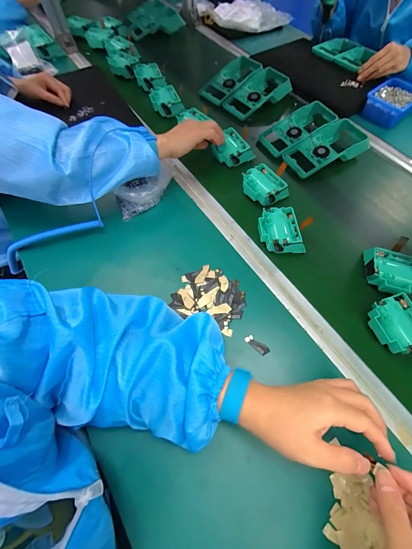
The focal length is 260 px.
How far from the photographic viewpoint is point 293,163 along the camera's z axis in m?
0.546

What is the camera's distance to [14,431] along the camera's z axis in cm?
24.5

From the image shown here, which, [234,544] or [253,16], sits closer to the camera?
[234,544]

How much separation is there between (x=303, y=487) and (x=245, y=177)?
46.1cm

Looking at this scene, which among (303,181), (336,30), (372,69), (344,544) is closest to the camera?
(344,544)

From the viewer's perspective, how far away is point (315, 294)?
1.404 feet

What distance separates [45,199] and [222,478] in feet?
1.480

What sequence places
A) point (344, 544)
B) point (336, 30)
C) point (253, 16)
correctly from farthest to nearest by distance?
point (253, 16), point (336, 30), point (344, 544)

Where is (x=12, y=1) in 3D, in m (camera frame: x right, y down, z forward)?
(-0.593, -0.848, 0.785)

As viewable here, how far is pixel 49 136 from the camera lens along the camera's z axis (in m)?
0.359

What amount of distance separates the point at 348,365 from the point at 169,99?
0.664 metres

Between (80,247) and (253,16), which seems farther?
(253,16)

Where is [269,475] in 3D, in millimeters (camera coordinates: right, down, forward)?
(76, 228, 320)

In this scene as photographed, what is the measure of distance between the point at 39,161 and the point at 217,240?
0.281m

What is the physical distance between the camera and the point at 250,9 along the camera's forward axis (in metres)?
0.899

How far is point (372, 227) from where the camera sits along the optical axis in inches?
18.81

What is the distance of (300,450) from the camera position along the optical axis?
0.848ft

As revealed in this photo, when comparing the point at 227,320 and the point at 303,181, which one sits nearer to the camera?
the point at 227,320

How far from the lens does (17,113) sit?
35.4 cm

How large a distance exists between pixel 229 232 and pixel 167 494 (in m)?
0.362

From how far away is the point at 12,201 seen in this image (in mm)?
520

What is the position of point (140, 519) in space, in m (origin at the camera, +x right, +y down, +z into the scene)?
(-0.068, 0.261, 0.315)

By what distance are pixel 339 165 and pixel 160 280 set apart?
1.535 ft
